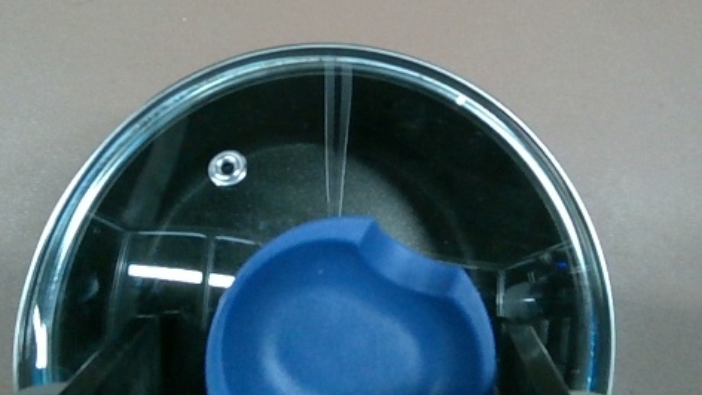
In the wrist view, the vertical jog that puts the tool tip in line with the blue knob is 1.8 cm up.
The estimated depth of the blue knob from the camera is 12.5 cm.
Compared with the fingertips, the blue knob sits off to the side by 0.7 cm right.
